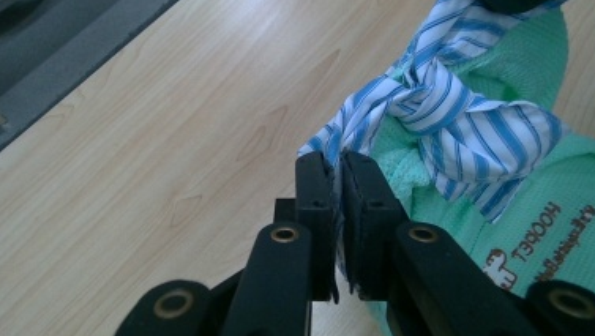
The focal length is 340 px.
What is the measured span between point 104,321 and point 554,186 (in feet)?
1.00

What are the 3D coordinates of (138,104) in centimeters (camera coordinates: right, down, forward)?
(-14.4, -5.7, 30.6)

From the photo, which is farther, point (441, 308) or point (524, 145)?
point (524, 145)

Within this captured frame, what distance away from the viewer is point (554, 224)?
0.20 m

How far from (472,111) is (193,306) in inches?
3.61

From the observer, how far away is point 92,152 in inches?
11.49

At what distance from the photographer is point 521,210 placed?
0.674 ft

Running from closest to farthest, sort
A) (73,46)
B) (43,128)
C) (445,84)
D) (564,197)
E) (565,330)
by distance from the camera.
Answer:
(565,330) → (445,84) → (564,197) → (43,128) → (73,46)

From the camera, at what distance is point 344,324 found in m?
0.21

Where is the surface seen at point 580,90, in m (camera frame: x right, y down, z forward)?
(0.208, -0.057, 0.249)

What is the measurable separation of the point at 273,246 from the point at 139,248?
0.22 meters

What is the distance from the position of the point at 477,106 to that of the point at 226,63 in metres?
0.25

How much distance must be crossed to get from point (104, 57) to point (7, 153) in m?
0.94

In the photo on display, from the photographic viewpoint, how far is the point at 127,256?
0.25 m

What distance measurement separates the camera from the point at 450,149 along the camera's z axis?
107 millimetres

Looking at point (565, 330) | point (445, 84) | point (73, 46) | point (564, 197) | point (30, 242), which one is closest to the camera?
point (565, 330)

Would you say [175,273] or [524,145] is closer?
[524,145]

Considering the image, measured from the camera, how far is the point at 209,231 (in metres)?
0.25

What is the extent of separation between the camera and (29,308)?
0.24 metres

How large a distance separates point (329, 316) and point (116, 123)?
239 mm

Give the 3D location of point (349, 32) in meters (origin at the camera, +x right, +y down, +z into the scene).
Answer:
(0.047, -0.122, 0.305)

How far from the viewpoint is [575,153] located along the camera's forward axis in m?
0.21

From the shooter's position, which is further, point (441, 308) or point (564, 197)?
point (564, 197)
